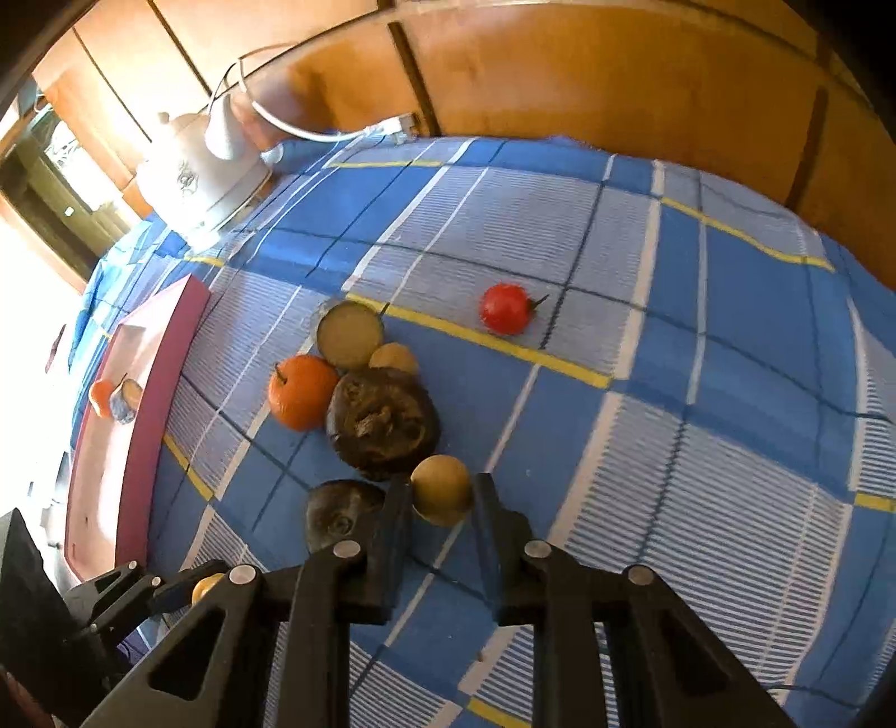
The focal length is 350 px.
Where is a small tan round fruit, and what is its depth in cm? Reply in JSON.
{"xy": [441, 490], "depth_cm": 11.5}
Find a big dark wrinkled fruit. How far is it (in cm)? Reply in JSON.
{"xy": [384, 423], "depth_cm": 13.4}
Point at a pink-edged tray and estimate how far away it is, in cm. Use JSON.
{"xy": [168, 359], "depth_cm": 21.6}
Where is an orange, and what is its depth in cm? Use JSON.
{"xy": [300, 392], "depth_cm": 15.2}
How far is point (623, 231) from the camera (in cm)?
17.8
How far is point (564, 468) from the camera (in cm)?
13.7
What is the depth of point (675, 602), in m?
0.053
